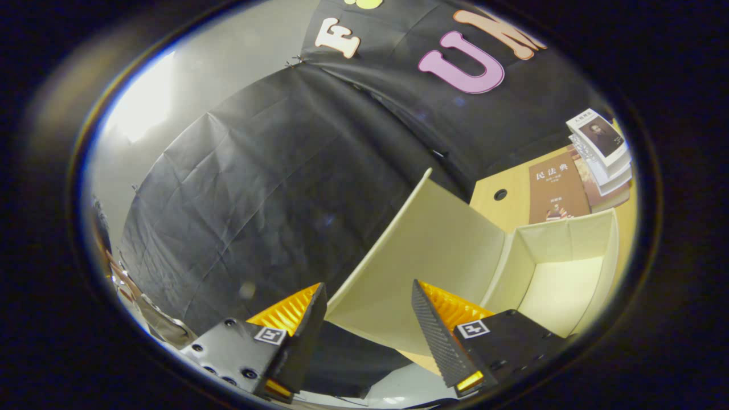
what depth is the surface at [283, 95] at
Round it.

74 centimetres

Which is further off, the surface at [303, 139] or the surface at [240, 222]?

The surface at [303, 139]

camera to the surface at [261, 300] distance pls
Round it.

58 centimetres

Tell me the distance from the camera to the surface at [385, 207]. Round it.

78 centimetres

Camera-to-surface at [368, 224] range? Round it.

75 centimetres

How far away from the viewer does the surface at [509, 146] sit? Round it.

62 centimetres

